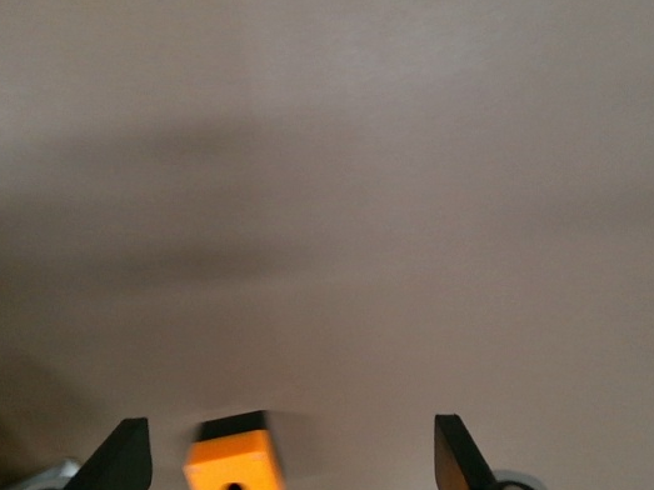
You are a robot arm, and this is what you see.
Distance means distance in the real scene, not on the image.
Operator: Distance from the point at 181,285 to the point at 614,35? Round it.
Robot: 44 cm
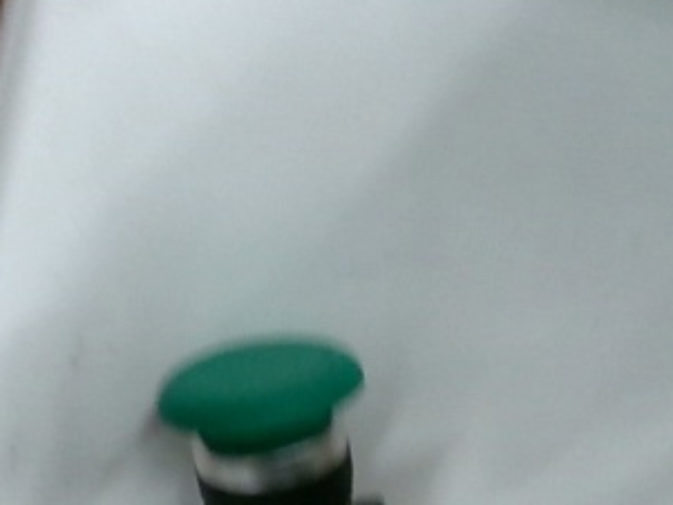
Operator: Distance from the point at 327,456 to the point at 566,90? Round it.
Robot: 12 cm
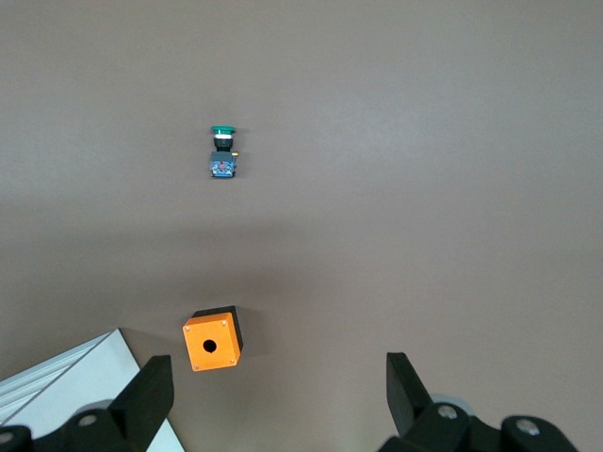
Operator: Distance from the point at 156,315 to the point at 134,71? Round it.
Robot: 41 cm
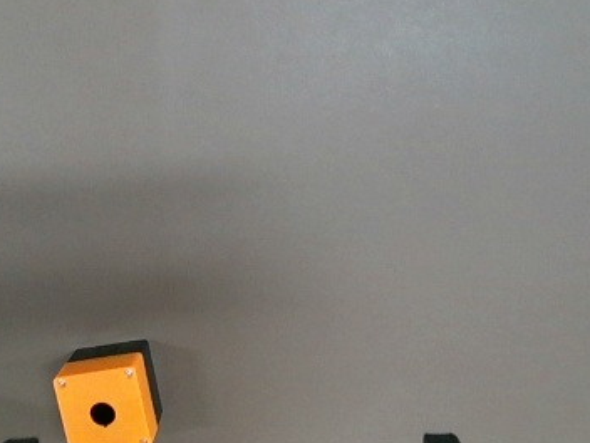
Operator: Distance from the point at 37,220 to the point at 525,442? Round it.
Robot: 51 cm
